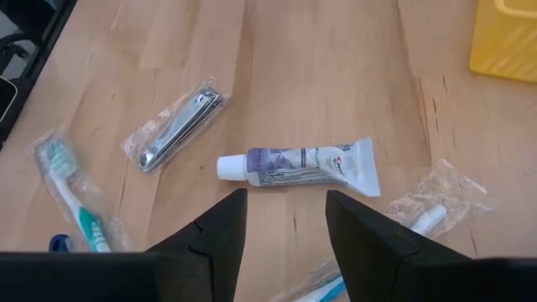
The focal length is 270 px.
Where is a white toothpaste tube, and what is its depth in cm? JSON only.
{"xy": [295, 164], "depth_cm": 16.4}
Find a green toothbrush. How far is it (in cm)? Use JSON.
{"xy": [87, 221], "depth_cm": 17.9}
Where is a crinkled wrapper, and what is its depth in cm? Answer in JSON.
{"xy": [436, 201], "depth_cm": 16.4}
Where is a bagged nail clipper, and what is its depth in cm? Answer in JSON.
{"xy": [174, 126], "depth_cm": 20.3}
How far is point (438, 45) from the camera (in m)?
0.21
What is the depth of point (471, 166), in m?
0.17
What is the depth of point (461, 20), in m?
0.22
